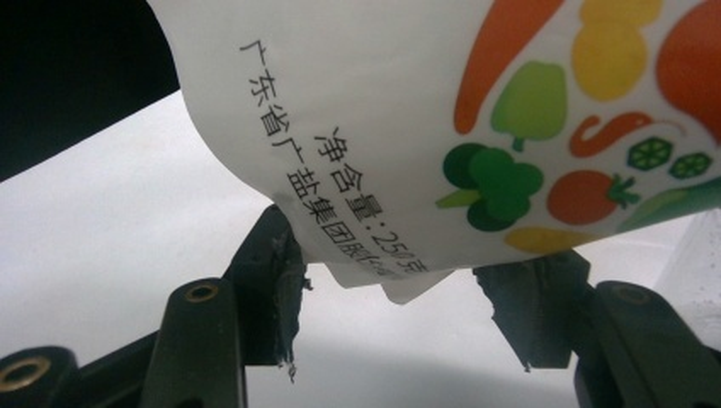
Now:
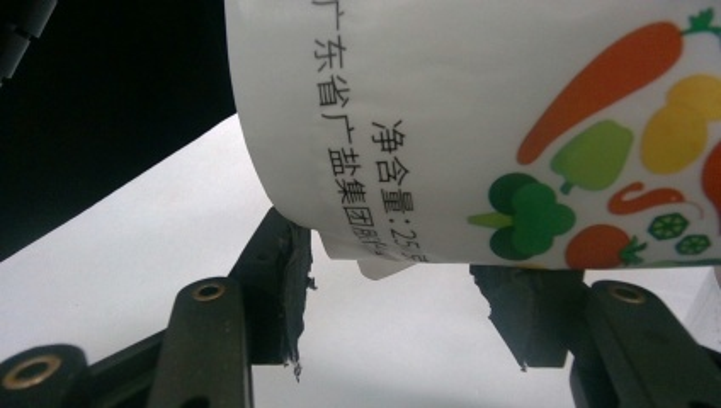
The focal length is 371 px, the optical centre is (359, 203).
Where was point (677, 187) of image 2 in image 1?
moved
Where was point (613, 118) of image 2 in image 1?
moved
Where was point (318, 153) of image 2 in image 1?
moved
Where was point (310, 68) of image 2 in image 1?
moved
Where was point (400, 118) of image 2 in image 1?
moved
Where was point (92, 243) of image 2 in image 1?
[59, 189]
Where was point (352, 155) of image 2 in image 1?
moved
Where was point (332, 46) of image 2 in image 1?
moved
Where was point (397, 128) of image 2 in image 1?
moved
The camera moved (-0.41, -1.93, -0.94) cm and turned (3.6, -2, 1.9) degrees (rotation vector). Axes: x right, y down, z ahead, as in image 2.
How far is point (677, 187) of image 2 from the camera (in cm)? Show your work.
Match in image 1: it moved, so can't triangulate
Depth by eye ≈ 5.4 cm
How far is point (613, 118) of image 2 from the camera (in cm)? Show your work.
Match in image 1: it moved, so can't triangulate
Depth by eye ≈ 5.1 cm
